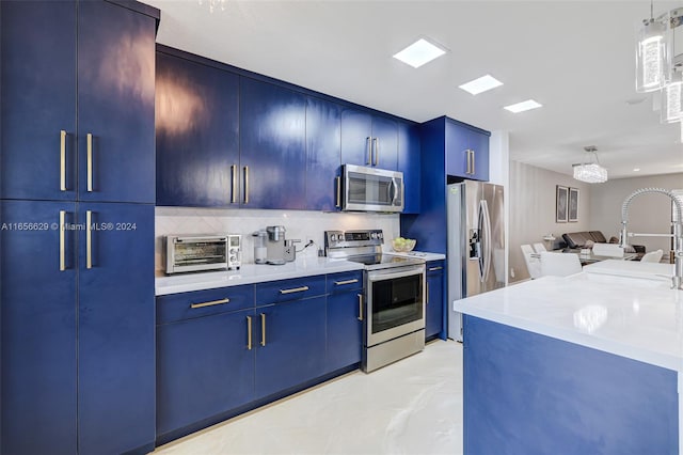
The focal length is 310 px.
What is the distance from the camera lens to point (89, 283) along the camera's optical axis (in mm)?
1471

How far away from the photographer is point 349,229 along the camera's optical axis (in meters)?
3.27

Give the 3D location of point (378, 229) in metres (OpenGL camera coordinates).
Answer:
(0.42, -0.02, -3.52)

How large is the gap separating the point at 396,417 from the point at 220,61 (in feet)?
8.79

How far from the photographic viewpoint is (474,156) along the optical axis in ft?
11.8

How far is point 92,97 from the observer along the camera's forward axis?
1.48m

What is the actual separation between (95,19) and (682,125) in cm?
332

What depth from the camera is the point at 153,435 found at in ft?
5.37

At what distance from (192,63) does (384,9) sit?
51.6 inches

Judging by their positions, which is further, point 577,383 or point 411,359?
point 411,359

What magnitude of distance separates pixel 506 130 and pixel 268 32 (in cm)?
317

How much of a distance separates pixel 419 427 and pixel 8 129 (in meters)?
2.56

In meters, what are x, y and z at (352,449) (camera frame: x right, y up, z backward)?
(0.06, -1.23, -1.71)

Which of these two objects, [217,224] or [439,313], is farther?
[439,313]

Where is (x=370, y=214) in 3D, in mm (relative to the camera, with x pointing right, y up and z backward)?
(331, 150, -3473)

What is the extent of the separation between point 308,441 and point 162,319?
3.51 ft

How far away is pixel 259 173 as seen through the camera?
7.78 feet

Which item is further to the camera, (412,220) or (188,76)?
(412,220)

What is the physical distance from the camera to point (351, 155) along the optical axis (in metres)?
2.94

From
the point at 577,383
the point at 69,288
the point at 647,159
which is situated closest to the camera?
the point at 577,383

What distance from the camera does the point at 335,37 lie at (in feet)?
6.19

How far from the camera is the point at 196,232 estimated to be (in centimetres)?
234

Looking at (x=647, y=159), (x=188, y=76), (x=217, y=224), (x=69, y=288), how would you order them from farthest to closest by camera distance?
(x=647, y=159) → (x=217, y=224) → (x=188, y=76) → (x=69, y=288)
